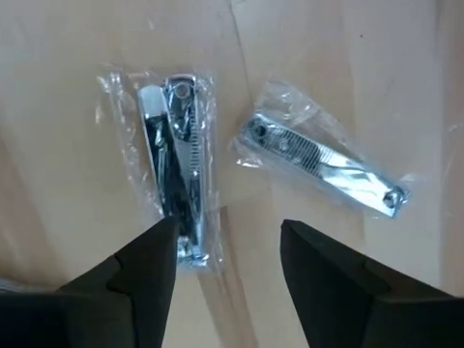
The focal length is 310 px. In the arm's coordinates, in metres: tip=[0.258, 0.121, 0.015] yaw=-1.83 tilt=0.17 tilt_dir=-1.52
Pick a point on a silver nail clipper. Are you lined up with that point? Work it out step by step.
Silver nail clipper: at (341, 173)
Spot straight below the gripper: (214, 198)
Error right in the picture ~ 0.053 m
Error up in the picture ~ 0.012 m
Picture right, in the arm's axes = (cos(yaw), sin(yaw)) = (cos(-1.83), sin(-1.83)) = (-0.256, -0.967)
Picture up, in the arm's axes = (-sin(yaw), cos(yaw)) = (0.967, -0.256)
Move = error right * picture right + error up * picture up = 0.053 * (-0.256, -0.967) + 0.012 * (0.967, -0.256) = (-0.002, -0.054) m
Target = tip + move = (0.258, 0.121) + (-0.002, -0.054) = (0.256, 0.067) m
Length of the move = sqrt((-0.002)**2 + (-0.054)**2) = 0.054 m
Lined up (within 0.02 m)? 0.054 >= 0.02, so no
